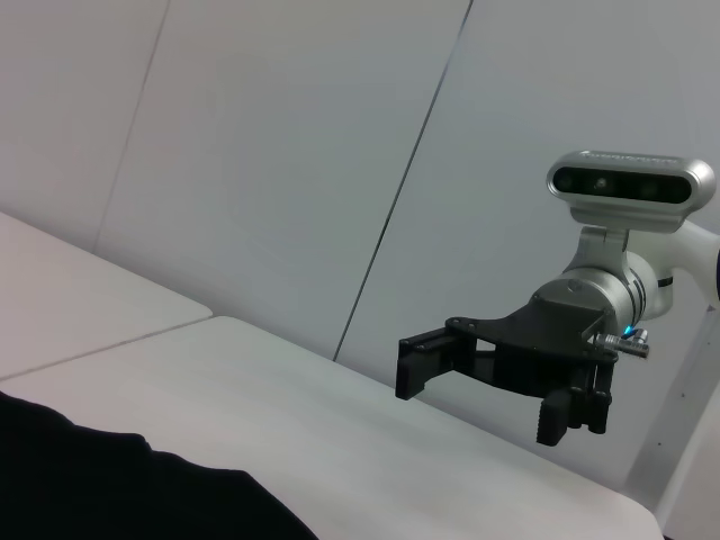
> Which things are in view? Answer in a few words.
Robot arm with gripper and camera, white tables, pale wall, dark shape
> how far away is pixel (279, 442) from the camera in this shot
61.4 centimetres from the camera.
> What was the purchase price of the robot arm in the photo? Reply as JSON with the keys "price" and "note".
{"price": null, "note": "The price can't be told from the photo."}
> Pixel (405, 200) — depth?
I'd estimate 87.1 centimetres.
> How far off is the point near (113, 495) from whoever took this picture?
About 44.4 centimetres from the camera.
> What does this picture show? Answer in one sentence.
A robot arm with a black two-fingered gripper and a silver camera is held above white tabletops in front of a pale panelled wall, with a dark shape in the lower left corner.
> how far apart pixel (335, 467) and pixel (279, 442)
I'd say 5.5 centimetres.
